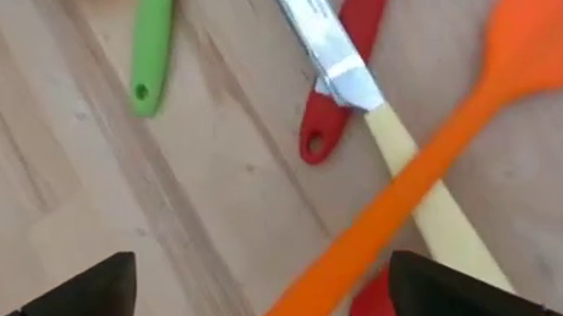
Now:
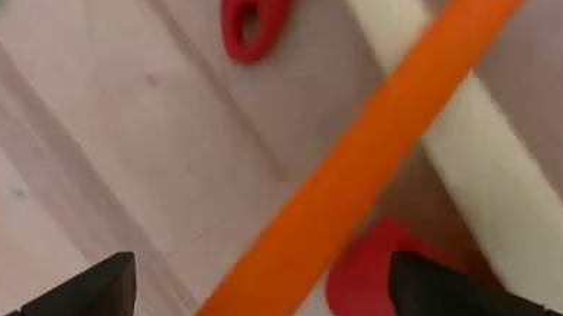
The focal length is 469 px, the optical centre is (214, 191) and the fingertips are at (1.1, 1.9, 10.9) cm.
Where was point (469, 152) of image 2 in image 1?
[440, 225]
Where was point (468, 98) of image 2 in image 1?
[439, 194]
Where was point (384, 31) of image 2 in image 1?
[393, 155]
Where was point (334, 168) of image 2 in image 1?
[362, 224]
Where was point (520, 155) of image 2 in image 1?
[469, 230]
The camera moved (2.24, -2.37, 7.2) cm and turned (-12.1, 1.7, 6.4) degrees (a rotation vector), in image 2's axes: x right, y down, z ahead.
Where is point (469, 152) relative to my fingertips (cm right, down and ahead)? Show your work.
Same point in image 1: (440, 225)
Lens distortion: small
Without the rotation = (440, 225) rotated by (12.1, -1.7, -6.4) degrees = (423, 101)
Disparity in y = 101 - 152 = -51 px
Pixels from centre = 101 - 191 = -90 px
Depth = (focal length · move down - pixels from centre · move ahead) / disparity = (469 · (-2.37) - (-90) · 7.2) / (-51) = (-1111.53 - (-648)) / (-51) = -463.53 / (-51) = 9.1 cm
Right of the camera = (x - centre x) · depth / focal length = (469 - 214) · 9.1 / 469 = 4.9 cm
Down from the camera = (y - centre y) · depth / focal length = (152 - 191) · 9.1 / 469 = -0.8 cm
Offset = (right, down, depth) - fingertips = (4.9, -0.8, 9.1) - (1.1, 1.9, 10.9) = (3.8, -2.7, -1.8) cm
Is that point where the fingertips would close? no
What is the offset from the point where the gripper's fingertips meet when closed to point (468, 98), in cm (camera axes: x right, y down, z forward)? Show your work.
Same point in image 1: (439, 194)
Lens distortion: small
Without the rotation = (439, 194) rotated by (12.1, -1.7, -6.4) degrees = (421, 69)
Disparity in x = 421 - 468 = -47 px
Pixels from centre = 421 - 214 = 207 px
Depth = (focal length · move right - pixels from centre · move ahead) / disparity = (469 · 2.24 - 207 · 7.2) / (-47) = (1050.56 - 1490.4) / (-47) = -439.84 / (-47) = 9.4 cm
Right of the camera = (x - centre x) · depth / focal length = (468 - 214) · 9.4 / 469 = 5.1 cm
Down from the camera = (y - centre y) · depth / focal length = (98 - 191) · 9.4 / 469 = -1.9 cm
Offset = (right, down, depth) - fingertips = (5.1, -1.9, 9.4) - (1.1, 1.9, 10.9) = (4.0, -3.8, -1.5) cm
Is that point where the fingertips would close? no
